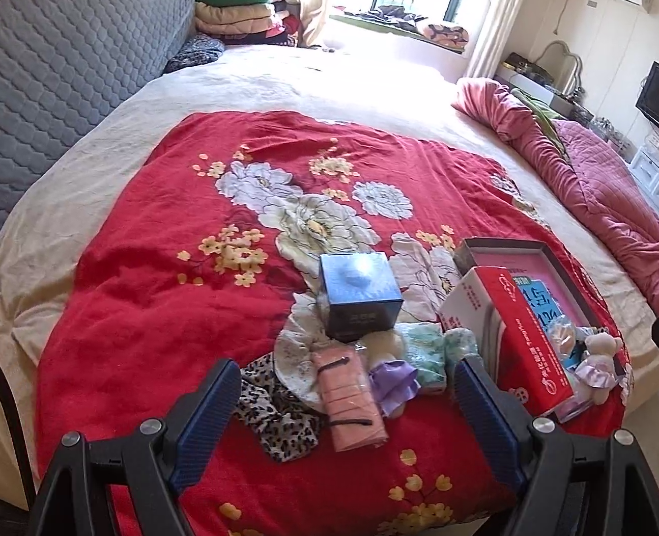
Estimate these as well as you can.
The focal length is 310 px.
d(the open pink box @ (556, 277), the tissue pack @ (521, 333)) = 0.317 m.
depth at the open pink box @ (556, 277) = 0.477 m.
farther of the spot at pixel (453, 168) and the tissue pack @ (521, 333) = The spot at pixel (453, 168).
the spot at pixel (368, 15) camera depth = 2.302 m.
distance camera to the spot at pixel (135, 246) = 0.341 m.
